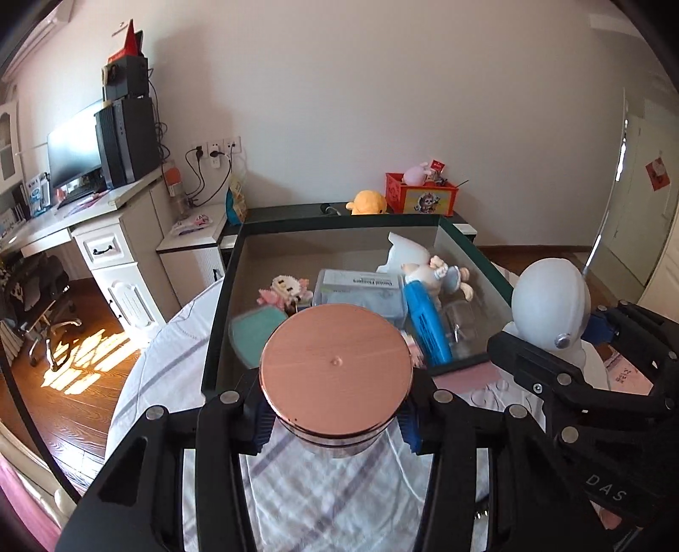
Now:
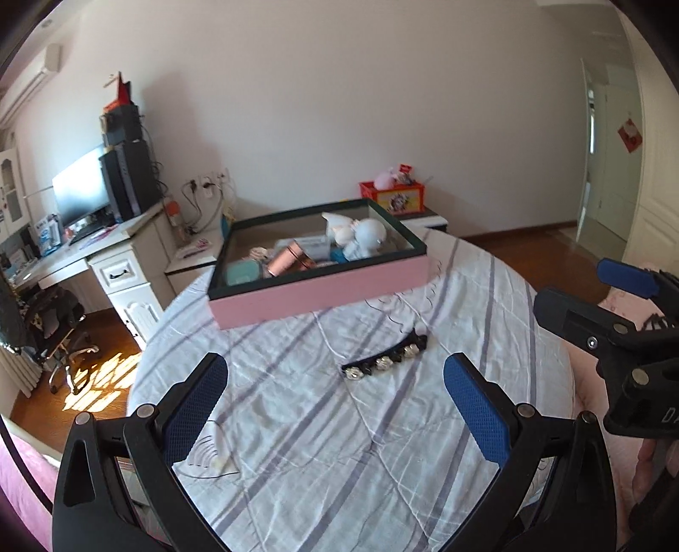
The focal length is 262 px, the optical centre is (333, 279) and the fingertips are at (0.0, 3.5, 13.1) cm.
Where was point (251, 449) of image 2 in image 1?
out of view
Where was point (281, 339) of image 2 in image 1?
[335, 471]
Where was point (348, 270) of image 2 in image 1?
[452, 371]
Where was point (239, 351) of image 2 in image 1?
[267, 485]
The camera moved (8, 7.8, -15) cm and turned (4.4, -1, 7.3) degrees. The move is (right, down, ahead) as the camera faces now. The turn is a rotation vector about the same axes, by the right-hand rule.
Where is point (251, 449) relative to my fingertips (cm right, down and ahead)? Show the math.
Same point in image 1: out of view, so can't triangulate
Estimated depth ≈ 17.7 cm
Right of the camera ≈ -6.8 cm
Down from the camera ≈ 14.2 cm
Offset = (right, down, depth) - fingertips = (-6.8, 14.2, 17.7) - (0.0, 3.5, 13.1) = (-6.8, 10.7, 4.6) cm
Between the fingers? no
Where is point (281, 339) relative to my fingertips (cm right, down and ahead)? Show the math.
Same point in image 1: (335, 471)
Lens distortion: too large to triangulate
Estimated depth ≈ 28.9 cm
Right of the camera ≈ -5.8 cm
Down from the camera ≈ 6.8 cm
Offset = (right, down, depth) - fingertips = (-5.8, 6.8, 28.9) - (0.0, 3.5, 13.1) = (-5.8, 3.3, 15.8) cm
Between the fingers? no
